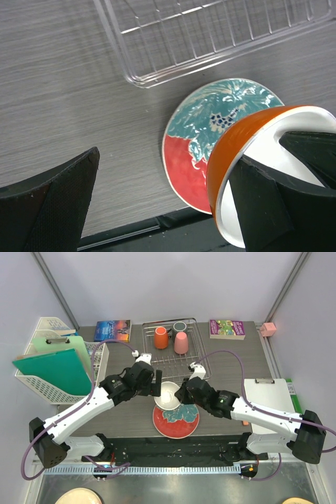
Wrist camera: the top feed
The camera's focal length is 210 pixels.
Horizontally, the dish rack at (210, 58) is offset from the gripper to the right.
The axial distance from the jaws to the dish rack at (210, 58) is 20.0 cm.
